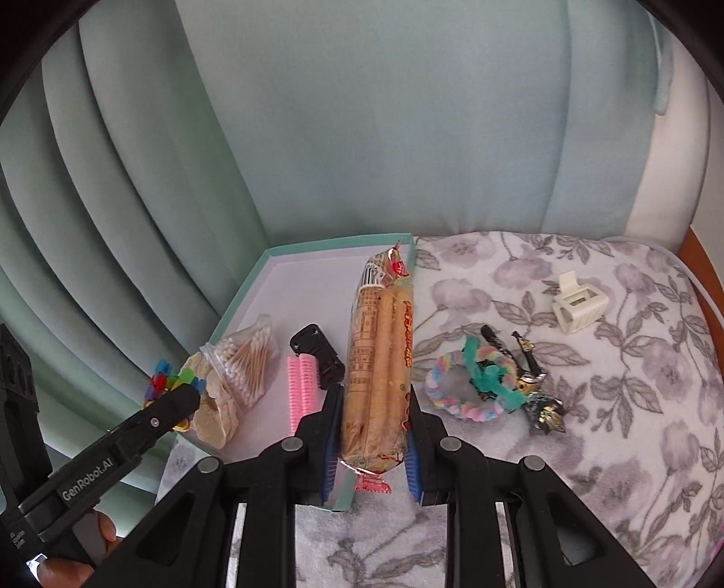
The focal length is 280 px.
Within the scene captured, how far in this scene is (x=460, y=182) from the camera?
10.59 inches

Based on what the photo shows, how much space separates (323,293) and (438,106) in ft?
0.829

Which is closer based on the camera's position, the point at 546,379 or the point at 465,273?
the point at 546,379

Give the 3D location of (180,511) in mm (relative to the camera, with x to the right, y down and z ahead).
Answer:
(-50, 51, 48)

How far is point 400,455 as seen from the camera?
0.086m

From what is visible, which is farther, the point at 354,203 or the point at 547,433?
the point at 354,203

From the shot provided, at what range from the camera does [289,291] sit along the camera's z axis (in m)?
0.367

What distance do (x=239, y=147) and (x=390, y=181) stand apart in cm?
19.5

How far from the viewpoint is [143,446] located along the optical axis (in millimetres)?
100

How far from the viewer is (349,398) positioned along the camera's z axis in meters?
0.094

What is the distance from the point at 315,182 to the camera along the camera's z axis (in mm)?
309

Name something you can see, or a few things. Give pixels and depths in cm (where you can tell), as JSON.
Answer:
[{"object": "ridged pink plastic comb", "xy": [297, 391], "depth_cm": 22.0}, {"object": "curtain", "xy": [362, 127], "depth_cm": 23.9}, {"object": "bed cover", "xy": [611, 385]}, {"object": "snack packet", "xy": [378, 358], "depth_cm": 9.6}]

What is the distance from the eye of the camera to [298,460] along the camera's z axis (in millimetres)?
74

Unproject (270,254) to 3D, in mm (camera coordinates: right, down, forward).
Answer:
(-151, -100, 409)

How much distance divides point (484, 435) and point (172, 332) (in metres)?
0.360

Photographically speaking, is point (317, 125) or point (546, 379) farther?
point (317, 125)

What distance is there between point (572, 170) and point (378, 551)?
1.281ft

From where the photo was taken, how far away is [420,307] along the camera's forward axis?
0.285m
